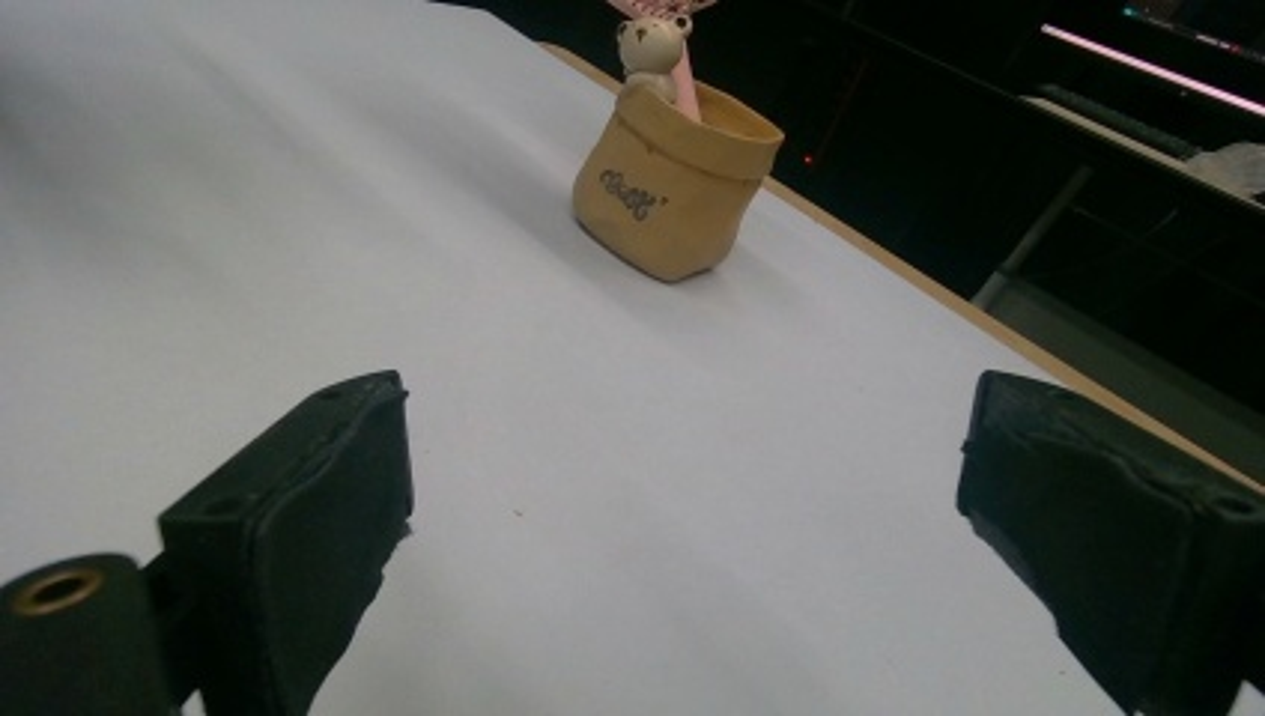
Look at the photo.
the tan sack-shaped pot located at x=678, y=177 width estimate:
78 mm
